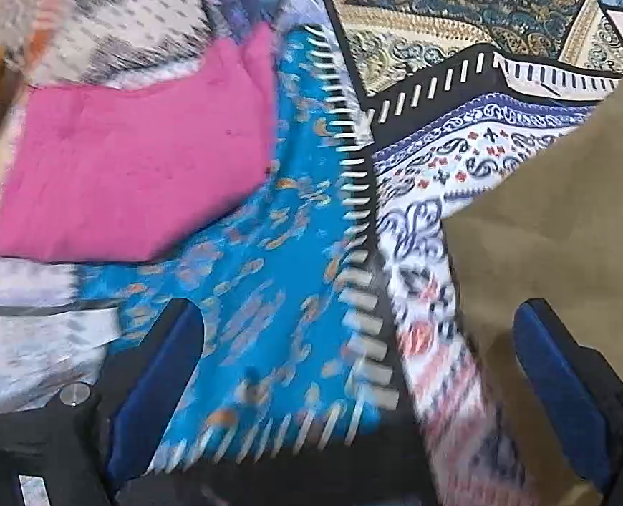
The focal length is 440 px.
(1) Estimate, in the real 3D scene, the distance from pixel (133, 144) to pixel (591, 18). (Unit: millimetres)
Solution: Straight line: 378 millimetres.
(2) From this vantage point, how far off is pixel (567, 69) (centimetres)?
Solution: That's 22.9 centimetres.
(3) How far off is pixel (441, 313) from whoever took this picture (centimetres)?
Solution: 16.3 centimetres or so.
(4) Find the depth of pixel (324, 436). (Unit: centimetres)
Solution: 15.6 centimetres from the camera.
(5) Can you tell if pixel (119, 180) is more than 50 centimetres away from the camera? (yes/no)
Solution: No
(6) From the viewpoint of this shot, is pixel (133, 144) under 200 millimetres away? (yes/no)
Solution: No
